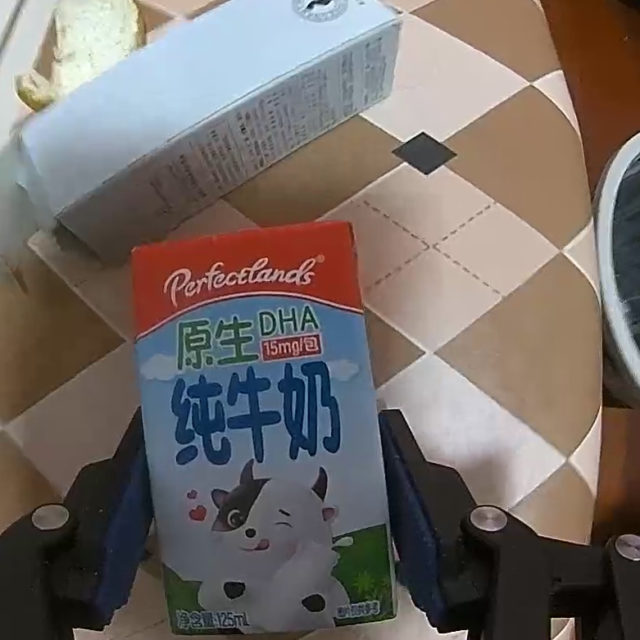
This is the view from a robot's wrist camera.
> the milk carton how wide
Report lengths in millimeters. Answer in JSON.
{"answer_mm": 45}
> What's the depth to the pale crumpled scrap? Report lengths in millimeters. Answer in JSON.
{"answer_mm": 157}
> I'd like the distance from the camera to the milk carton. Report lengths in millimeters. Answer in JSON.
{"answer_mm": 94}
